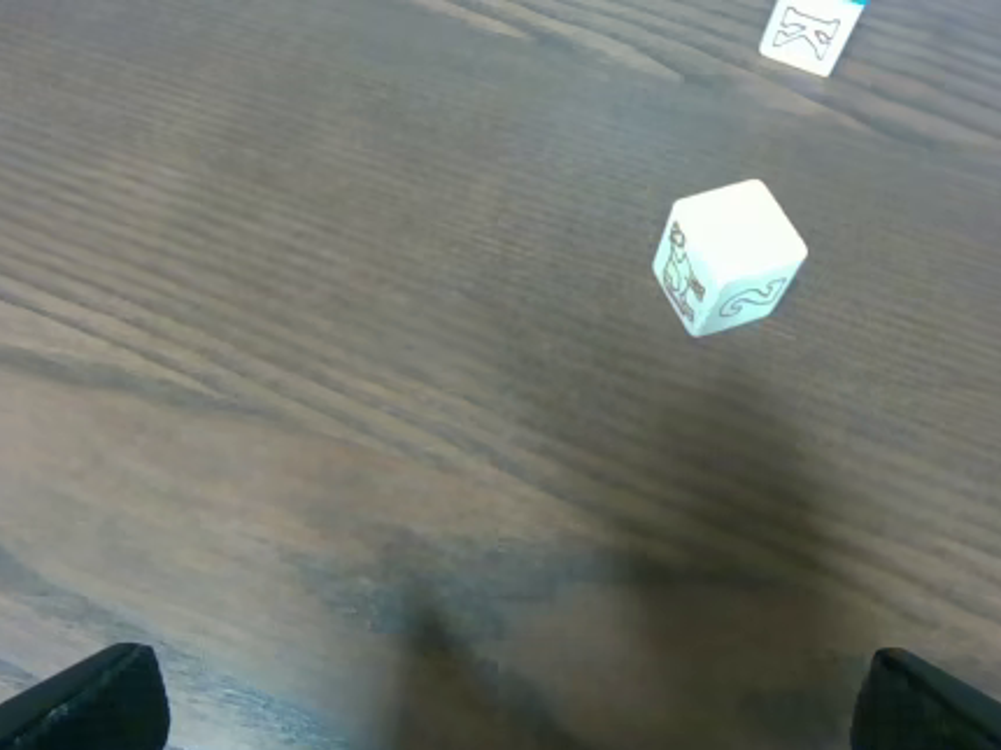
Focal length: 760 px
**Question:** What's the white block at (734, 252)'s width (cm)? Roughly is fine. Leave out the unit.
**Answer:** 4

